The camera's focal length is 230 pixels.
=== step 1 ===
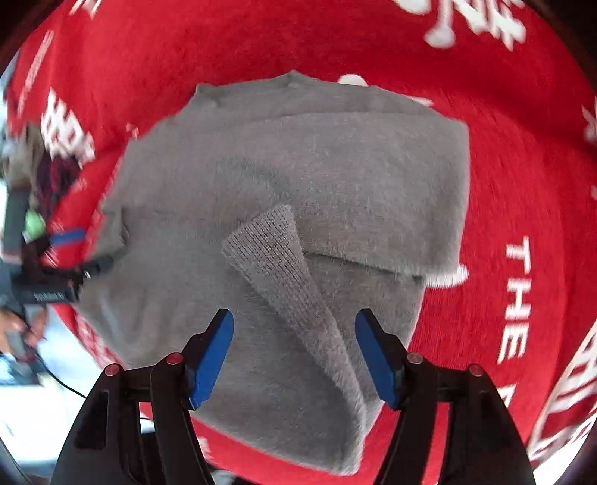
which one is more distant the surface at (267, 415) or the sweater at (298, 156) The sweater at (298, 156) lies farther out.
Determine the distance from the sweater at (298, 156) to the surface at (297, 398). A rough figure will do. Looks like 0.18 m.
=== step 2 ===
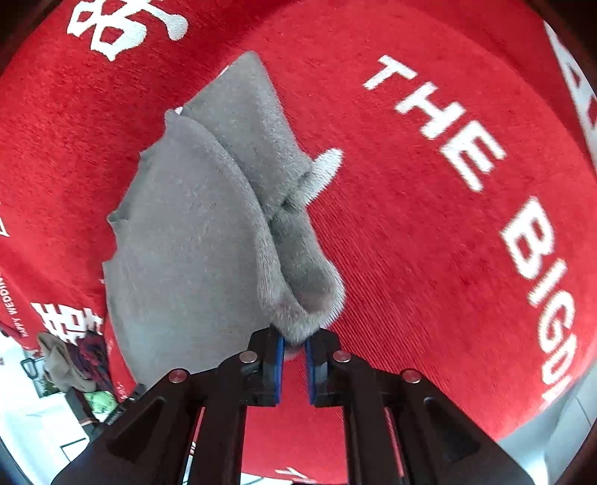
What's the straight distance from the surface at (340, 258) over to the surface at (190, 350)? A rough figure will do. My estimate is 0.16 m.
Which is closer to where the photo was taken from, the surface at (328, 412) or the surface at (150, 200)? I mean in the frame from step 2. The surface at (328, 412) is closer to the camera.
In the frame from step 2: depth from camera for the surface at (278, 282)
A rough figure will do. That's 0.10 m.
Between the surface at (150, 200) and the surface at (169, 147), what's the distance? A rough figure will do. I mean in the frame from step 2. My estimate is 0.06 m.
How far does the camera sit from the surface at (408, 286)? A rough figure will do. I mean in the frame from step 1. Close to 0.14 m.
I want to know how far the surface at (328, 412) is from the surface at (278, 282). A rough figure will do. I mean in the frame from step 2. 0.08 m
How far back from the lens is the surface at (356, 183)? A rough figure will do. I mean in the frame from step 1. It's about 0.16 m away.
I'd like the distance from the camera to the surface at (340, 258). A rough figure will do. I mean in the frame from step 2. Estimated at 0.11 m.
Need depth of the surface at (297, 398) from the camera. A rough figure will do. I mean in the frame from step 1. I'd say 0.13 m.
